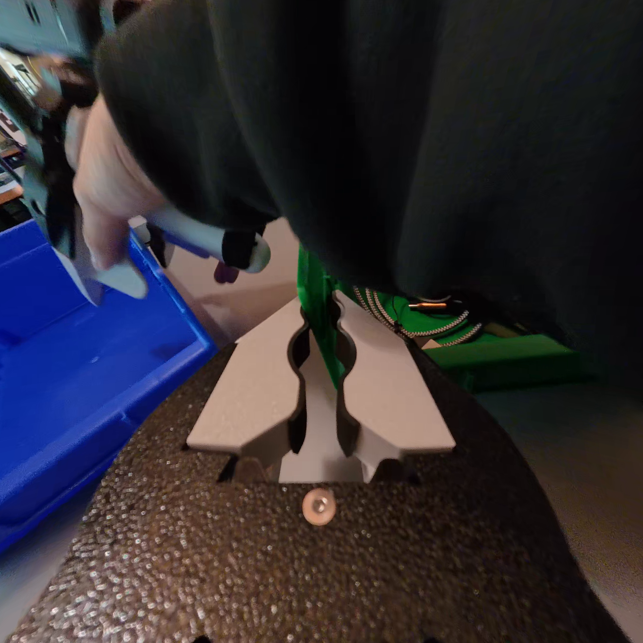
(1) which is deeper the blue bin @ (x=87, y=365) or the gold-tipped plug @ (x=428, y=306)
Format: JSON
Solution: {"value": "blue bin"}
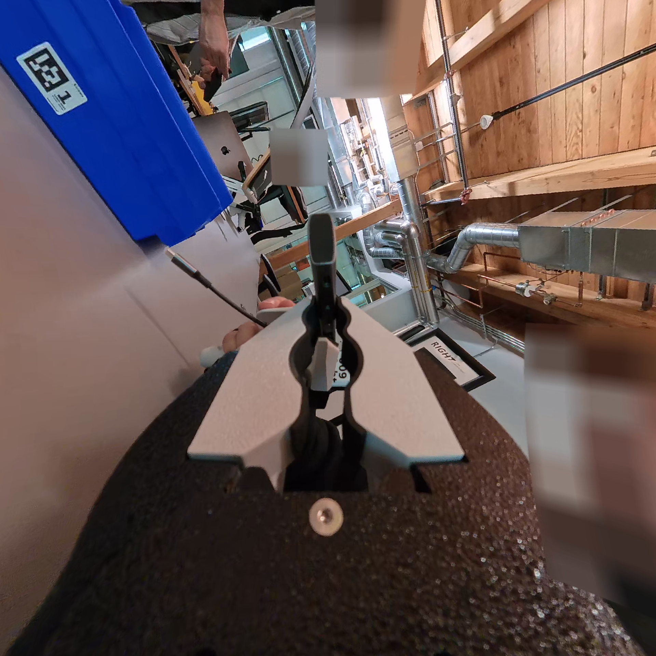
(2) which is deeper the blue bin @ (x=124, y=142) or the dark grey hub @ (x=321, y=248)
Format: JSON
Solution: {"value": "blue bin"}
